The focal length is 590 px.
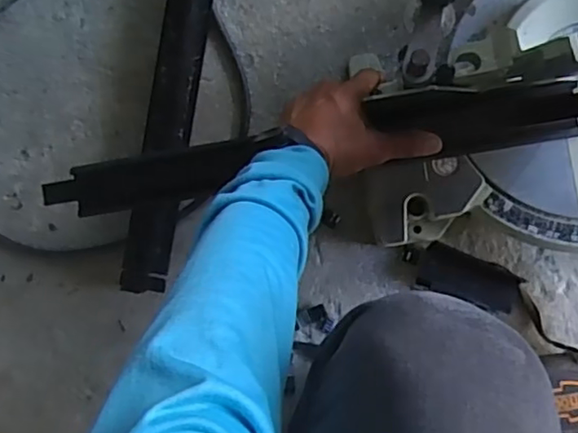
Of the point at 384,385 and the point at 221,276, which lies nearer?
the point at 384,385

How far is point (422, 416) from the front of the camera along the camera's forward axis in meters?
0.28

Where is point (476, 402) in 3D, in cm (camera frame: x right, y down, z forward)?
(8.6, 8.5, 27.7)

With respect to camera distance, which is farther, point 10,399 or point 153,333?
point 10,399

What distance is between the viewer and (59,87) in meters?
0.75

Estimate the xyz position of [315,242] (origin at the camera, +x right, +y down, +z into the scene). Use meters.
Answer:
(0.031, 0.030, 0.700)

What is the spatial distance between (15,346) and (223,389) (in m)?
0.52

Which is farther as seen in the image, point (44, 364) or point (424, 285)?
point (44, 364)

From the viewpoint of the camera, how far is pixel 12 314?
729mm

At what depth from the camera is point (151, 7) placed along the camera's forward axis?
71.2 centimetres

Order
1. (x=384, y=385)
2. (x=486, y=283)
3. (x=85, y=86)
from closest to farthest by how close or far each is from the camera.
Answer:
(x=384, y=385) < (x=486, y=283) < (x=85, y=86)

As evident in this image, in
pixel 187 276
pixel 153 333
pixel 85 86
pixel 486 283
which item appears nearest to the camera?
pixel 153 333

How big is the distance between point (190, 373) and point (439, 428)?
0.12 metres

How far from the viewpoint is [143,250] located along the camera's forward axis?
0.69m

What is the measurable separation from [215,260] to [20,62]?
53.1 cm

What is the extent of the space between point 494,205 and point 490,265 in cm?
9.4

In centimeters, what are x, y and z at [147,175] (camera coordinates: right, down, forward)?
(-16.4, -4.8, 69.1)

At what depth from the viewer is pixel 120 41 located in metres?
0.73

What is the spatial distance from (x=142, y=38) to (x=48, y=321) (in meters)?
0.36

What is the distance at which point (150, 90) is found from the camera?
2.348 ft

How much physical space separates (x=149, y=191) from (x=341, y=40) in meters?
0.29

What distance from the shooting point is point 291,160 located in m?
0.48

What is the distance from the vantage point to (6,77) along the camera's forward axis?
2.486 feet
